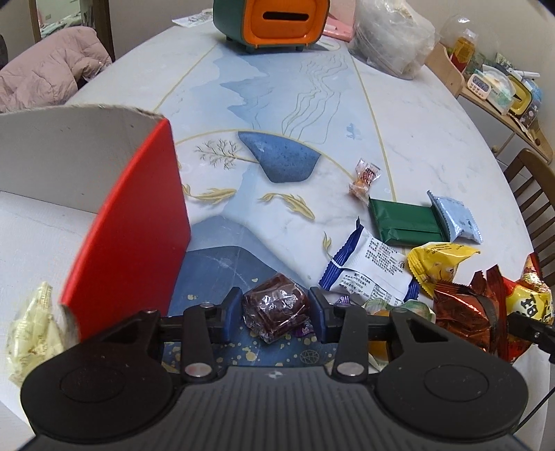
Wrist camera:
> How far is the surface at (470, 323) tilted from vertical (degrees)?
24 deg.
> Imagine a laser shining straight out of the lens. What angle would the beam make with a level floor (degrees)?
57 deg.
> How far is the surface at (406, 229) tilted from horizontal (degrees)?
3 deg.
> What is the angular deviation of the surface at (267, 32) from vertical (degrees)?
3 deg.
